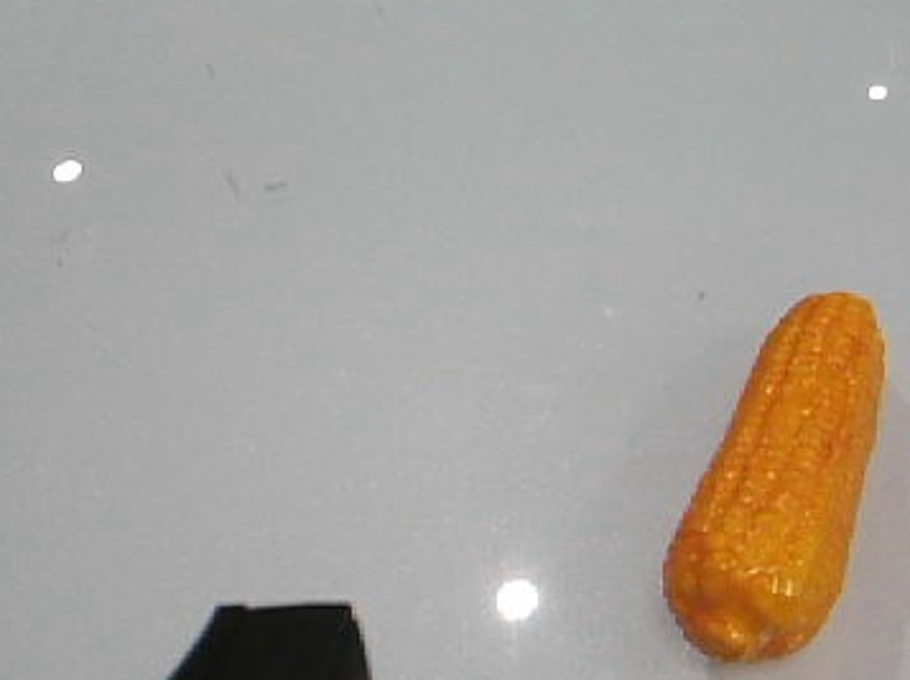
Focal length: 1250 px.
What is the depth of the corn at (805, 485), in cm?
34.6
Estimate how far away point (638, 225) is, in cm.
48.3
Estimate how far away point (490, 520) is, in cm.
39.9
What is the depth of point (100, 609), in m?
0.396
